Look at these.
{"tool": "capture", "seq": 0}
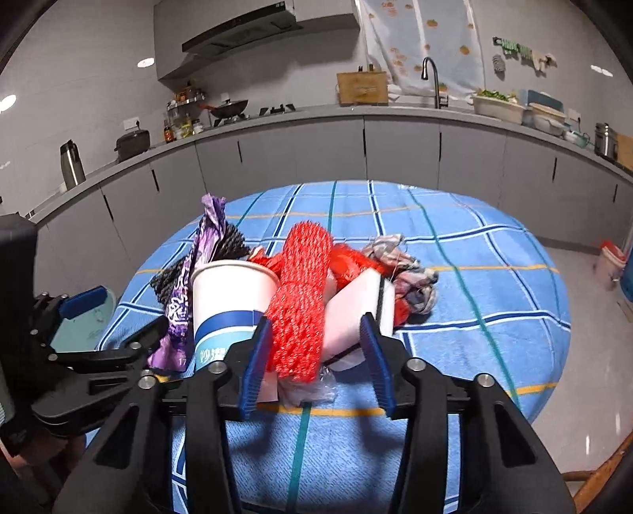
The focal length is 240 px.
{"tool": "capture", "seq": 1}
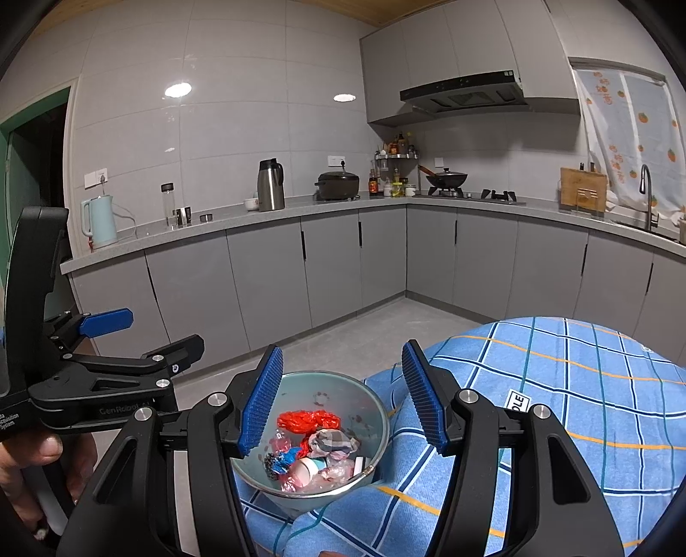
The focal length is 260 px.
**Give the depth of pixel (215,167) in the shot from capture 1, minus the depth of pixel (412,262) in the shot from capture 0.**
126.6 centimetres

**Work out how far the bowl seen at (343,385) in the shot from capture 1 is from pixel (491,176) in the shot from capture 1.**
196.9 centimetres

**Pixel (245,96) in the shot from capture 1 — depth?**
141.3 centimetres

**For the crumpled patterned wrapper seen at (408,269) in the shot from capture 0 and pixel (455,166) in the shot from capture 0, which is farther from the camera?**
pixel (455,166) in the shot from capture 0

